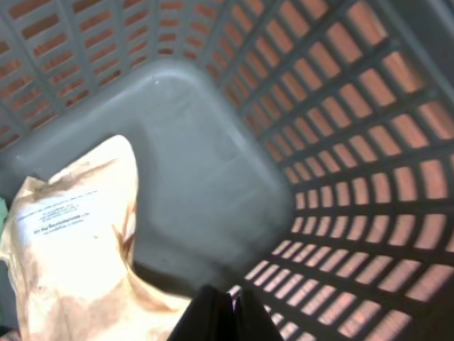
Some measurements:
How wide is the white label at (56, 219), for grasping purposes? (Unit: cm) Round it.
4cm
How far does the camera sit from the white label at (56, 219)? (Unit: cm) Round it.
31cm
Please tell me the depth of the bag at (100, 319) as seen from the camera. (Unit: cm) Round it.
32cm
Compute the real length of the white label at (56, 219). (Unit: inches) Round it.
3in
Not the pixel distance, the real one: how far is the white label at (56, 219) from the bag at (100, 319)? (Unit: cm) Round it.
9cm
